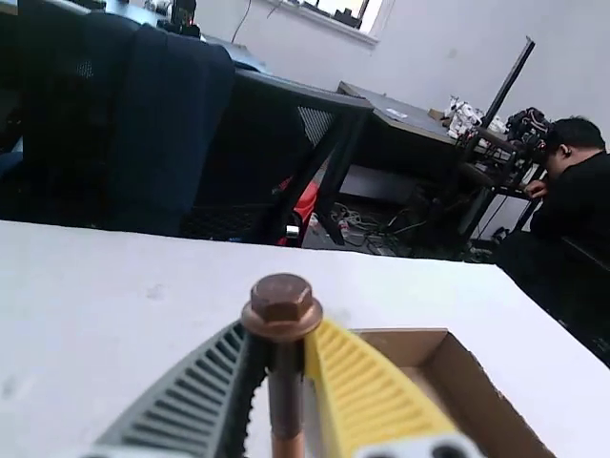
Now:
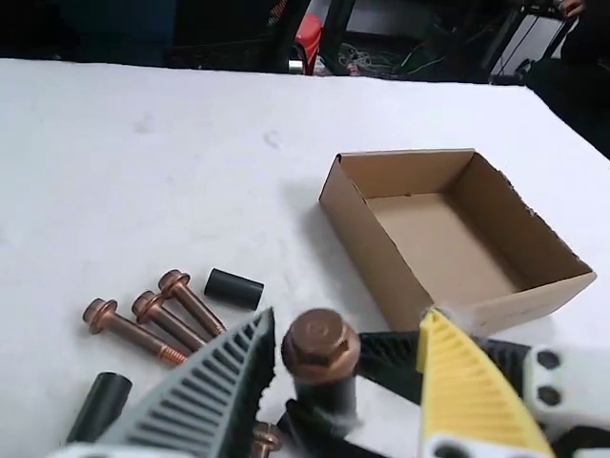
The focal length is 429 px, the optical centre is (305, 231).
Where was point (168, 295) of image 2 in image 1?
out of view
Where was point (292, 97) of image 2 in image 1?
[286, 268]
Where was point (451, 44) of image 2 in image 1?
[432, 211]
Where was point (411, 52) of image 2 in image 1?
[396, 214]
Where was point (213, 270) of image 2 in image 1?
hidden
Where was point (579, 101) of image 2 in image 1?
[551, 272]
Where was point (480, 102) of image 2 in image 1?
[454, 278]
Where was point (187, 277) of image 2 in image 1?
hidden
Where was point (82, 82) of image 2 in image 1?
[106, 248]
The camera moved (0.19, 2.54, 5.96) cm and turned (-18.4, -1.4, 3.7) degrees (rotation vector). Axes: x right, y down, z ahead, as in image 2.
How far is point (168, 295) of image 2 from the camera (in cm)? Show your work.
In image 1: out of view, so can't triangulate
Depth ≈ 29.4 cm
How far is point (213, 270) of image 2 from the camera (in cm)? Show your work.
In image 1: hidden, so can't triangulate
Depth ≈ 31.2 cm
